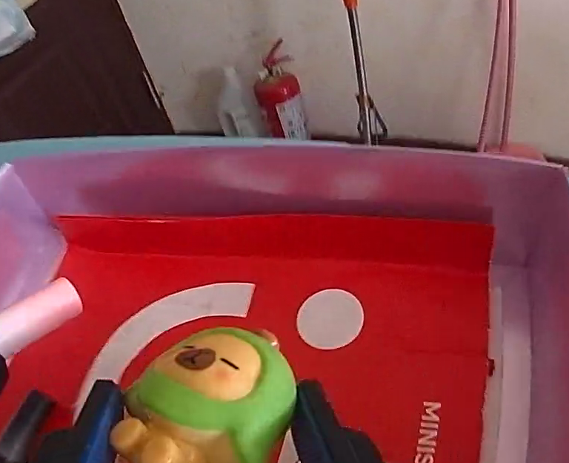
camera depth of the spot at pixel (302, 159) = 202 mm
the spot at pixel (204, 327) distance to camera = 222 mm
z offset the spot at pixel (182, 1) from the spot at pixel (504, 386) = 973 mm
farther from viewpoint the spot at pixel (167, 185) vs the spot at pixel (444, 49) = the spot at pixel (444, 49)
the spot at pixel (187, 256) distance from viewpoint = 251 mm
